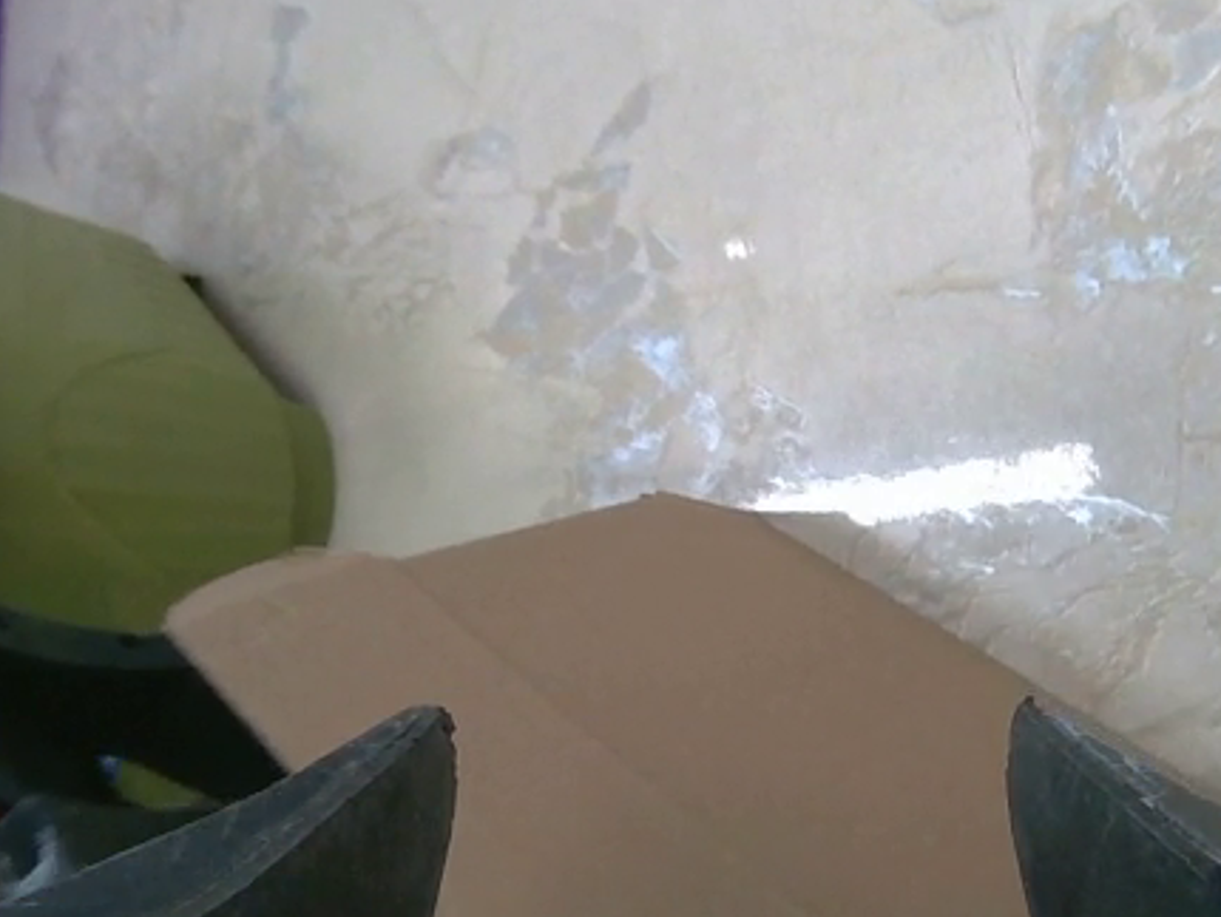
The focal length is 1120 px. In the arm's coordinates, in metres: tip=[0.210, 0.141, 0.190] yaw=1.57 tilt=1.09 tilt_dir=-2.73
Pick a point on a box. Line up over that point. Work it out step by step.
Box: pixel (734, 890)
Spot straight below the gripper: (1153, 702)
Gap right in the picture ~ -0.028 m
Gap up in the picture ~ -0.030 m
Picture right, in the arm's axes = (cos(yaw), sin(yaw)) = (cos(1.57), sin(1.57)) = (0.001, 1.000)
Picture up, in the arm's axes = (-sin(yaw), cos(yaw)) = (-1.000, 0.001)
Move = gap right * picture right + gap up * picture up = -0.028 * (0.001, 1.000) + (-0.030) * (-1.000, 0.001) = (0.030, -0.028) m
Target = tip + move = (0.210, 0.141) + (0.030, -0.028) = (0.240, 0.113) m
Distance to move = sqrt(0.030**2 + (-0.028)**2) = 0.041 m
Lined up to begin with (within 0.02 m)? 0.041 >= 0.02, so no
